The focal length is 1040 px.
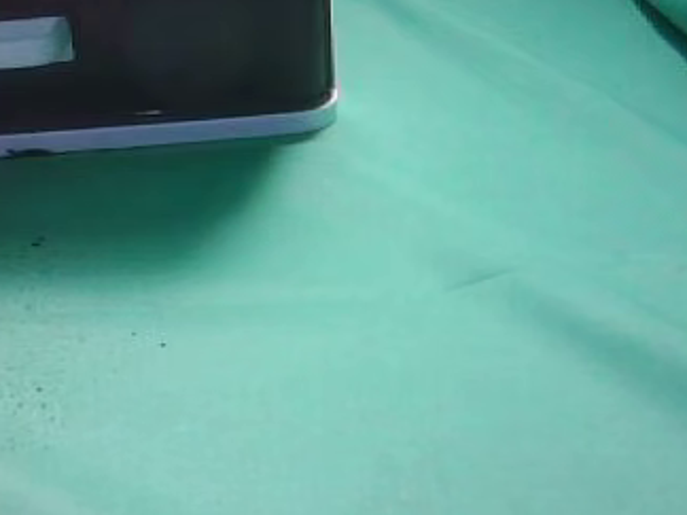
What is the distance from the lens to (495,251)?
1.334 ft

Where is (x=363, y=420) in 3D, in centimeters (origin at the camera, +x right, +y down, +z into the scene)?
(0.7, 5.3, 33.4)

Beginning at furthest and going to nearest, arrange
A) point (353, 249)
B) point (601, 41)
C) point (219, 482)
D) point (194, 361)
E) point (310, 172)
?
point (601, 41) > point (310, 172) > point (353, 249) > point (194, 361) > point (219, 482)

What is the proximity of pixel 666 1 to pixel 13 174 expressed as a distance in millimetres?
348

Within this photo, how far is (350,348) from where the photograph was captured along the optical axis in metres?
0.364

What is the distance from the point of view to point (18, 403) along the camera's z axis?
1.155 feet

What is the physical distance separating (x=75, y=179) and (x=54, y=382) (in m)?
0.140

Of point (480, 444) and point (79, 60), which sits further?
point (79, 60)

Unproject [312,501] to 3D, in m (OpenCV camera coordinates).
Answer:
(-0.009, 0.073, 0.308)

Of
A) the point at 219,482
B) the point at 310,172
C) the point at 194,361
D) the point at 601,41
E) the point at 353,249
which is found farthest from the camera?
the point at 601,41

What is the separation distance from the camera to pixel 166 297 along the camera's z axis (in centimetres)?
39.6

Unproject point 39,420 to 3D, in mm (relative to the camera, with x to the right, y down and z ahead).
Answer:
(-101, 54, 345)

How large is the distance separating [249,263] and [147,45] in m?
0.124

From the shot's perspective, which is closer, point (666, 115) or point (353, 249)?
point (353, 249)

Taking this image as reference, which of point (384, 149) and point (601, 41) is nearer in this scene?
point (384, 149)

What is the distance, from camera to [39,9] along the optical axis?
45.7 centimetres

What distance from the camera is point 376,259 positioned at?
1.334 feet

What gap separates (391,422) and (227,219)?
14.2cm

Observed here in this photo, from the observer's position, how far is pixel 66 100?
0.480 meters

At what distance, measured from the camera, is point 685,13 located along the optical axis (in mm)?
544

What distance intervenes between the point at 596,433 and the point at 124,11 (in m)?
0.275

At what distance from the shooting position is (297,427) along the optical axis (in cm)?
33.4

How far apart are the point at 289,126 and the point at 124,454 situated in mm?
210
